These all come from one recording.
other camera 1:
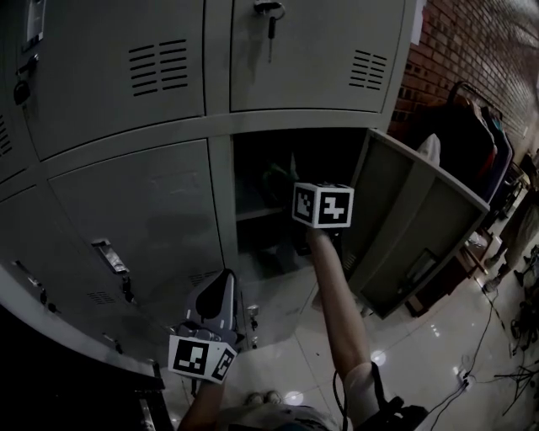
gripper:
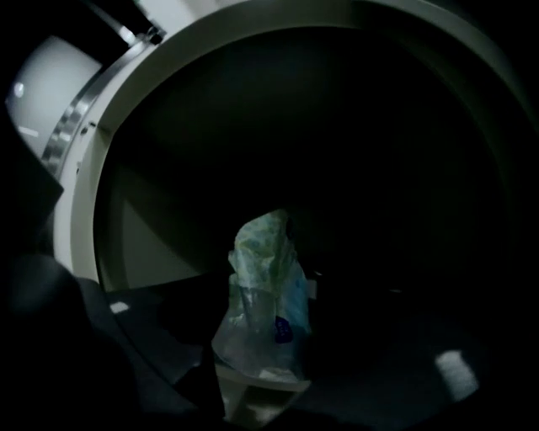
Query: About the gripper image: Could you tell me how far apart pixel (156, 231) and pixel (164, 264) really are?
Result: 5.3 centimetres.
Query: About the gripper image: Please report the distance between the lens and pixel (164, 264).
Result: 16.1 centimetres.
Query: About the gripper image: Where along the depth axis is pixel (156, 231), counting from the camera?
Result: 15.5 centimetres.
